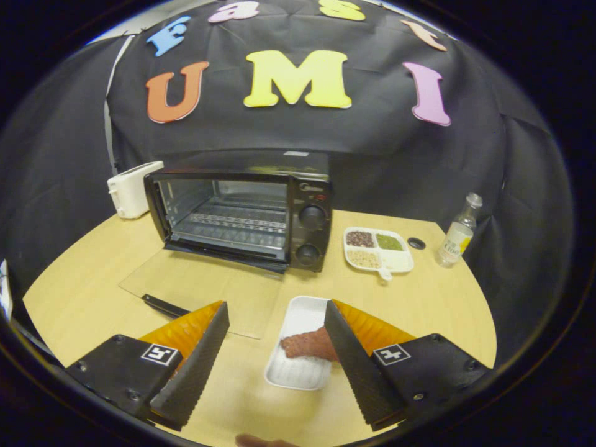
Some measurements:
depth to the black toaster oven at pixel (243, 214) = 0.489 metres
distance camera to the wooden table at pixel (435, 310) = 0.261 metres
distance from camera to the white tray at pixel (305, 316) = 0.257 metres
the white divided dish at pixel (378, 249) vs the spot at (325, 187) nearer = the spot at (325, 187)
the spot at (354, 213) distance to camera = 0.590 metres
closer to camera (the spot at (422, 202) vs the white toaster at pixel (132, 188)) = the white toaster at pixel (132, 188)
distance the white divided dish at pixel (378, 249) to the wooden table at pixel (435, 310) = 0.199 metres
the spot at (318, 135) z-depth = 0.589 metres
